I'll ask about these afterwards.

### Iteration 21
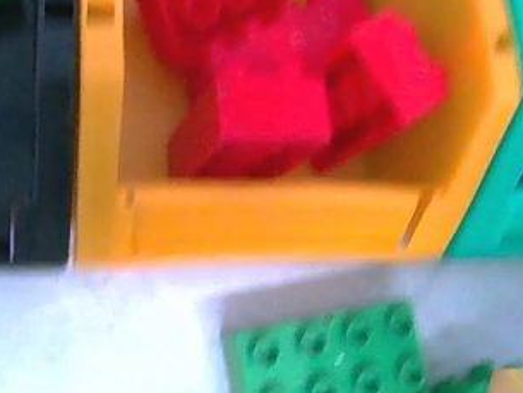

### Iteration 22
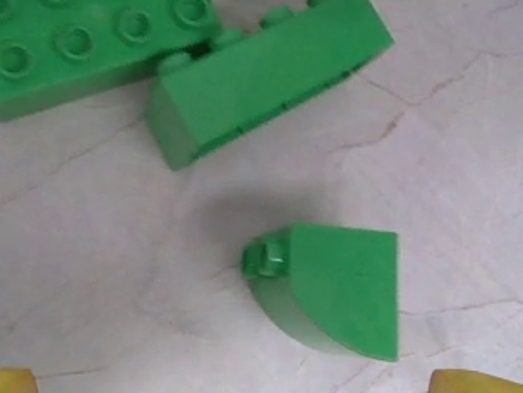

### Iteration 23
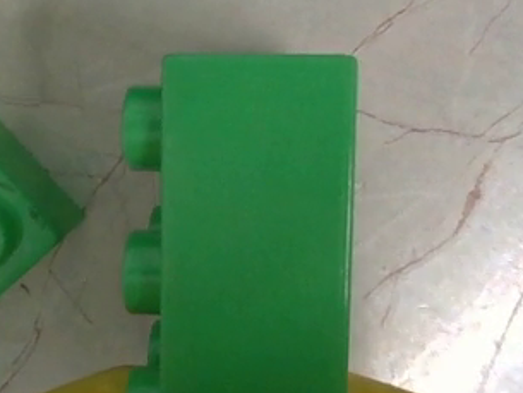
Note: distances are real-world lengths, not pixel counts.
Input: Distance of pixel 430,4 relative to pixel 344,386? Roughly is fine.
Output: 6 centimetres
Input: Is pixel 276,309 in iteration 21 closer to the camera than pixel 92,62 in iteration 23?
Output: no
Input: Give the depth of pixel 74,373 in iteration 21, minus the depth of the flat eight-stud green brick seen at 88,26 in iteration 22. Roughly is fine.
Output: 5 centimetres
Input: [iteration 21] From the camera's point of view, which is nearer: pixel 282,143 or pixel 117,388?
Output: pixel 282,143
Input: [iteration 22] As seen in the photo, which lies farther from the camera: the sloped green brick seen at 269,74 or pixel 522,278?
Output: pixel 522,278
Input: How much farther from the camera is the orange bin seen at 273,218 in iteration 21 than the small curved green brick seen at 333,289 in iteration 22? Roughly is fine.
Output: 4 centimetres
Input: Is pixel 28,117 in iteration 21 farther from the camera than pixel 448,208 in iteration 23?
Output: yes
